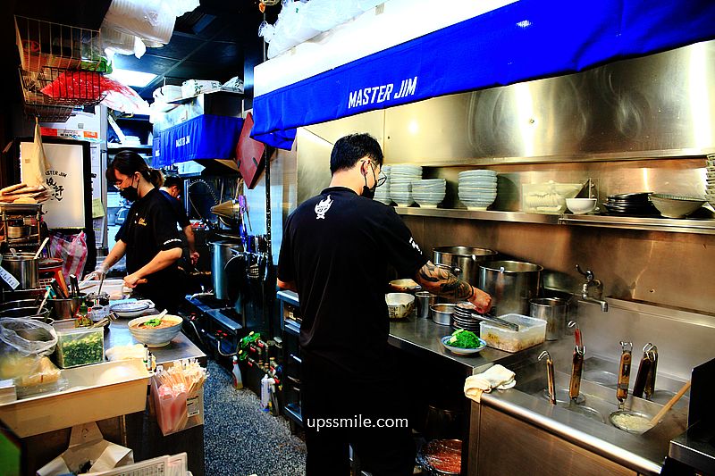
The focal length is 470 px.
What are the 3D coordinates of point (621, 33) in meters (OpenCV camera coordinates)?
(0.82, -0.64, 1.45)

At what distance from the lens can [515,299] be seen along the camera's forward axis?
253 centimetres

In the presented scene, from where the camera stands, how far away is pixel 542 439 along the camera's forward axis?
1.75 meters

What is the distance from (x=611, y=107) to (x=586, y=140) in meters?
0.20

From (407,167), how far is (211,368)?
3.05 m

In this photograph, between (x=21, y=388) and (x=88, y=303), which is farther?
(x=88, y=303)

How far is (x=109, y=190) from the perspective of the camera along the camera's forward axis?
916 centimetres

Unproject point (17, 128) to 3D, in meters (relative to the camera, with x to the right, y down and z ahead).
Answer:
(-3.33, -1.08, 4.55)

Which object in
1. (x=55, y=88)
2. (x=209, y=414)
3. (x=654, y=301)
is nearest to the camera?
(x=654, y=301)

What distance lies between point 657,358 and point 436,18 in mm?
1856

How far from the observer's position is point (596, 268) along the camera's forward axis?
2.53 meters

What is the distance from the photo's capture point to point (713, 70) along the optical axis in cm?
208

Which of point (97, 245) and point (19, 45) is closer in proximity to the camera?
point (19, 45)

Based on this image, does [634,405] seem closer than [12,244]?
Yes

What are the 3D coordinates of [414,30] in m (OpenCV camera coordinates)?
(0.27, -1.00, 2.25)

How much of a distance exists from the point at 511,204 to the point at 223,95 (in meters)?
3.46

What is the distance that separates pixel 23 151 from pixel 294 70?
2021 mm

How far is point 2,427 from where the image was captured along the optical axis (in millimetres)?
476

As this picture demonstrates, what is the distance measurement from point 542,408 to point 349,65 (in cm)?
196

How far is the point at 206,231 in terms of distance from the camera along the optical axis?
20.0 ft

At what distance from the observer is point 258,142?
4.55m

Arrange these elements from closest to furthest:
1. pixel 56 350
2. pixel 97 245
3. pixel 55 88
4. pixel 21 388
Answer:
1. pixel 21 388
2. pixel 56 350
3. pixel 55 88
4. pixel 97 245

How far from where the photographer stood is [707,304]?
214cm
